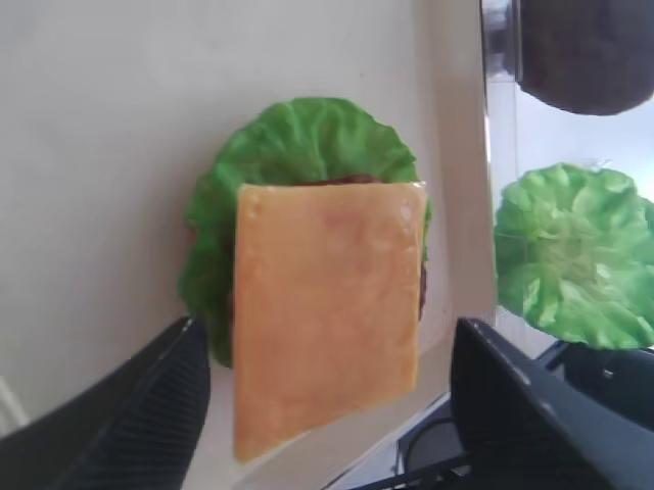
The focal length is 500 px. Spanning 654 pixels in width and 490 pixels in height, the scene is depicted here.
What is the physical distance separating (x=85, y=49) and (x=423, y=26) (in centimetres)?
16.1

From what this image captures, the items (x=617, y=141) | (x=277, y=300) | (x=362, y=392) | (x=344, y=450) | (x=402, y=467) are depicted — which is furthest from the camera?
(x=617, y=141)

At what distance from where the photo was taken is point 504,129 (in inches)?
12.50

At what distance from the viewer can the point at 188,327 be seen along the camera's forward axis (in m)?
0.109

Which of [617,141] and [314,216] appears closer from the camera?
[314,216]

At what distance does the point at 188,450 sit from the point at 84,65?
0.405 feet

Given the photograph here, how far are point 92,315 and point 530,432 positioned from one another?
15.1 centimetres

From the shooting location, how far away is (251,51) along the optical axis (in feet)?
0.641

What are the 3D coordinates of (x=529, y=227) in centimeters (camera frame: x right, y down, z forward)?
(12.8, 0.3, 32.0)

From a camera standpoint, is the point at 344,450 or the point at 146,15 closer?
the point at 146,15

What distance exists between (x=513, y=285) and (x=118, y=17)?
0.279 meters

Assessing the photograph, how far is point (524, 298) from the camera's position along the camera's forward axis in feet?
1.104

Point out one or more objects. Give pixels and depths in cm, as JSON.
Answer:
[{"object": "cheese", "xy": [327, 307], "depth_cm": 17.6}]

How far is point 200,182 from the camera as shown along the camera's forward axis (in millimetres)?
174

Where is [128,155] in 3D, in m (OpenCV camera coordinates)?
(-0.069, -0.023, 0.175)

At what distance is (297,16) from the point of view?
205 millimetres

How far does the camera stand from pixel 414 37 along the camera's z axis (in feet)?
0.818

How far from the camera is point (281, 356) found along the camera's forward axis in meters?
0.168
